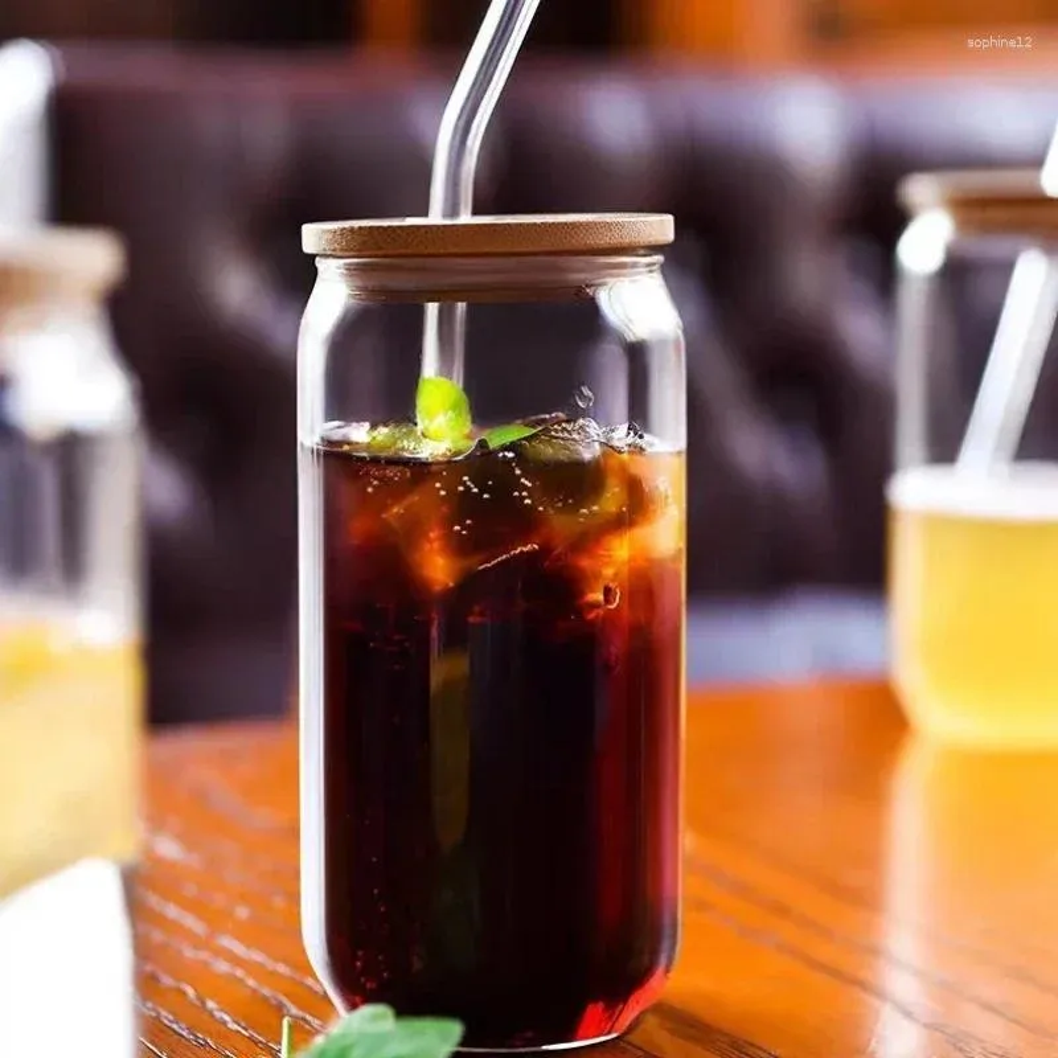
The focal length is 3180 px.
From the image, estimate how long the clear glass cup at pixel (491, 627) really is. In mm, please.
around 157 mm
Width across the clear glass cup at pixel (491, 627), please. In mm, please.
72 mm or so.
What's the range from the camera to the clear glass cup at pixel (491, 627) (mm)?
Its depth is about 600 mm.
